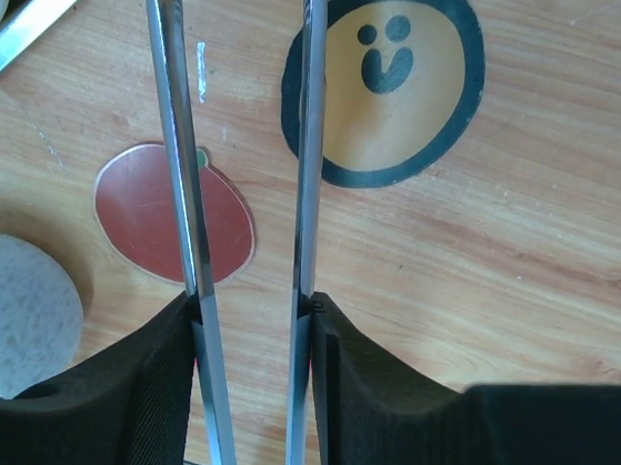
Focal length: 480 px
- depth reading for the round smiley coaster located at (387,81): 20 cm
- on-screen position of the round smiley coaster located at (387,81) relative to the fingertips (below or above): above
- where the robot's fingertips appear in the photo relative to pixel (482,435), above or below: above
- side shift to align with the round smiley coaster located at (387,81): 5 cm to the right
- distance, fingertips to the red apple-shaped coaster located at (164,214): 12 cm
